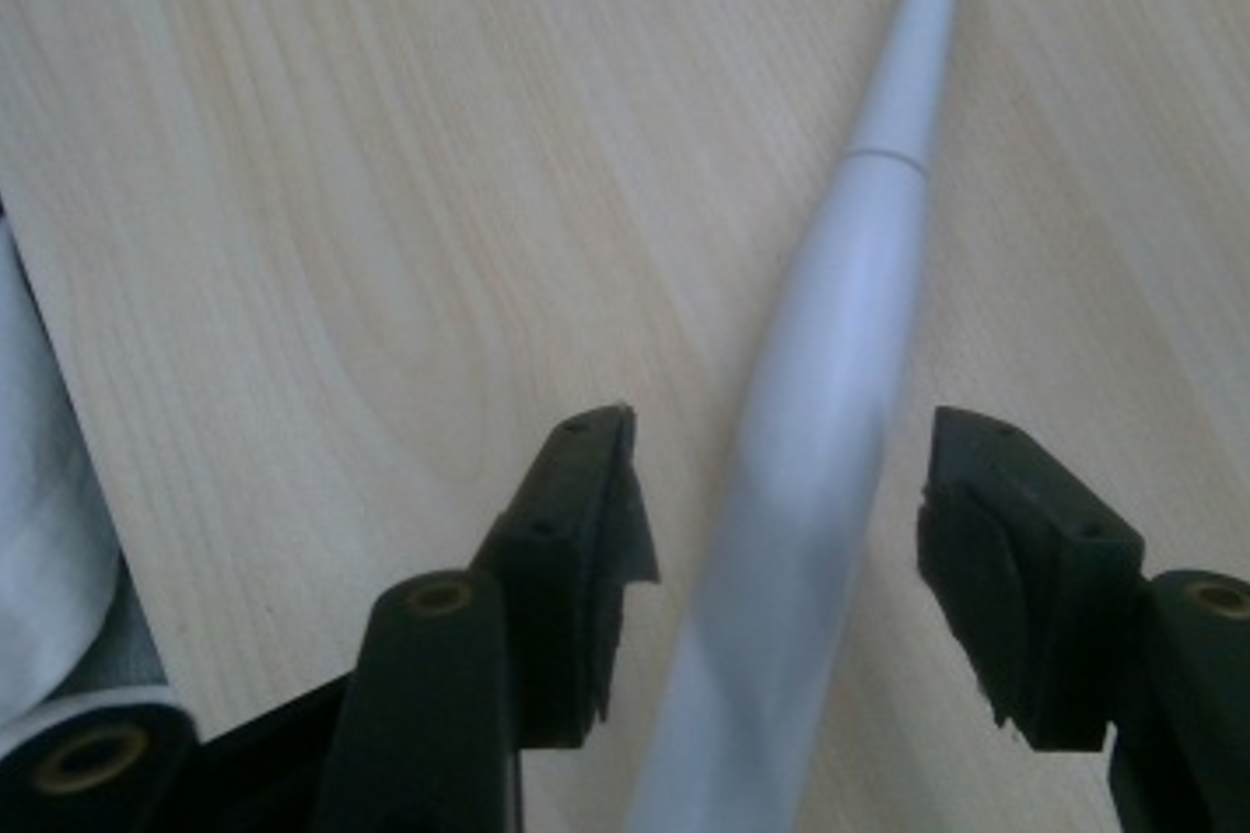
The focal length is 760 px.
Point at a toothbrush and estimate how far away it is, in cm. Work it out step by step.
Location: (765, 617)
Edges: (748, 400), (883, 438)
Size in the image = √((883 - 748)² + (438 - 400)²) = 140 px
True size ≈ 2.3 cm
Distance from the camera = focal length × true size / size in the image = 760 × 2.3 / 140 = 12.5 cm
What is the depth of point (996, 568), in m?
0.08
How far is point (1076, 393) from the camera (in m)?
0.14
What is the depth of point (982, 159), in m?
0.15
